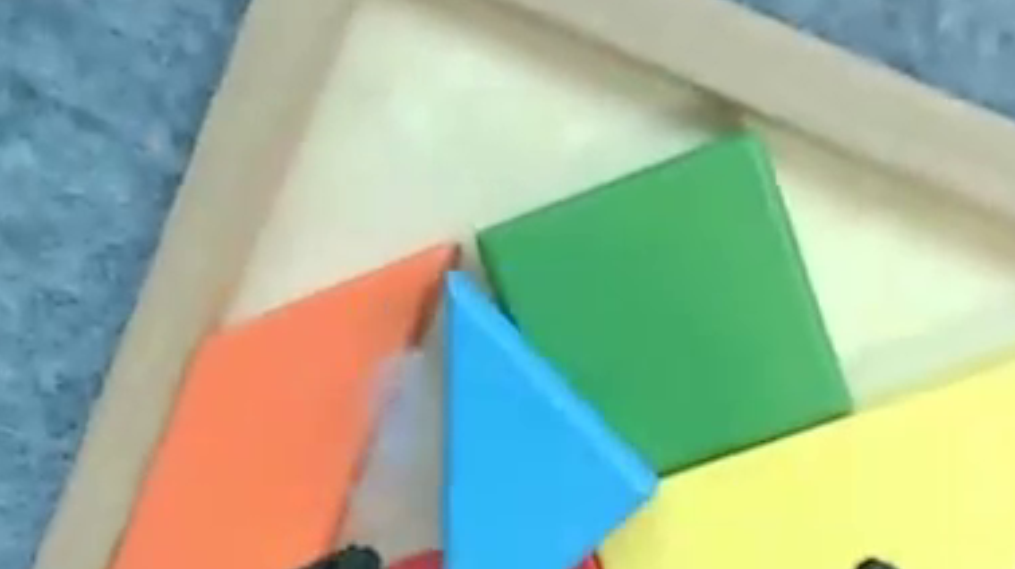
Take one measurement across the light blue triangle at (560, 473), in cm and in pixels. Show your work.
Real size ≈ 2.4 cm
Opposite edges: (444, 473), (653, 473)
Size in the image = 653 − 444 = 209 px
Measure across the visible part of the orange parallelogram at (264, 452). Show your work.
Real size ≈ 2.5 cm
Opposite edges: (172, 414), (353, 490)
Size in the image = √((353 − 172)² + (490 − 414)²) = 196 px
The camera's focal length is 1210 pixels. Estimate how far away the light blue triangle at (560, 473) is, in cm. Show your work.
Depth = focal length × real size / size in the image = 1210 × 2.4 / 209 = 13.9 cm
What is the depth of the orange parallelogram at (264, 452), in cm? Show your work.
Depth = focal length × real size / size in the image = 1210 × 2.5 / 196 = 15.4 cm
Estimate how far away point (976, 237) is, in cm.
14.3
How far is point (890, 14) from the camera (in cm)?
14.5
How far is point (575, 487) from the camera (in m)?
0.138
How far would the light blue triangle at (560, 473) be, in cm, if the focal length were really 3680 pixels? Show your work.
Depth = focal length × real size / size in the image = 3680 × 2.4 / 209 = 42.3 cm
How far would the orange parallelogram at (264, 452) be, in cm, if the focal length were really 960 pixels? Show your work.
Depth = focal length × real size / size in the image = 960 × 2.5 / 196 = 12.2 cm
